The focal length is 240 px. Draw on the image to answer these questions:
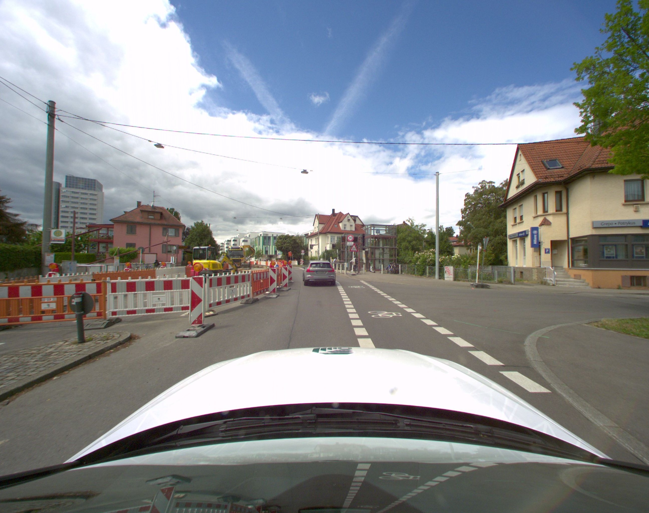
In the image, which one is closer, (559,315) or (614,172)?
(559,315)

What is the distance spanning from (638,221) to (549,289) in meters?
7.10

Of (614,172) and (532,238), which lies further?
(532,238)

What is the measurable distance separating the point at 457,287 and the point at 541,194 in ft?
38.8

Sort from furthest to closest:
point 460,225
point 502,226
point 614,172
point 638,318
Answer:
point 460,225 → point 502,226 → point 614,172 → point 638,318

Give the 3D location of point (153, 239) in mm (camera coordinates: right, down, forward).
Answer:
(-29007, -2523, 40126)

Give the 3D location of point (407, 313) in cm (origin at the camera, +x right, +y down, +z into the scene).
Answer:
(220, 161, 684)

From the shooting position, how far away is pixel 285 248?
55268 mm

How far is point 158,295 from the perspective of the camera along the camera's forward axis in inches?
420

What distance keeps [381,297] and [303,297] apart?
311 cm

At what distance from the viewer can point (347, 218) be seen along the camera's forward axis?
5701cm

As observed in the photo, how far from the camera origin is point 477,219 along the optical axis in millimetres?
43495

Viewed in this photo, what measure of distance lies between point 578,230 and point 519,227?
5481 millimetres

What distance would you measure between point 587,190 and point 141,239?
5276 centimetres

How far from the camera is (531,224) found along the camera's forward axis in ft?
66.1

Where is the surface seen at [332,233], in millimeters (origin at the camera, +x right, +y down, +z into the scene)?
(740, -4873, 54313)

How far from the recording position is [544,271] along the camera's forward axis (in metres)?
18.1

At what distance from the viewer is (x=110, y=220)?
36.9 metres

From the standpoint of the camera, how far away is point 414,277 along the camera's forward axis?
20123 millimetres

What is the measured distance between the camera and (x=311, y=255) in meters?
63.0

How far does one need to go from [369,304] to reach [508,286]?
1234 centimetres

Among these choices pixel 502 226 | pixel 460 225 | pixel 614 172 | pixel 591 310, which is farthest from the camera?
pixel 460 225

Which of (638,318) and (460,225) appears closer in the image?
(638,318)
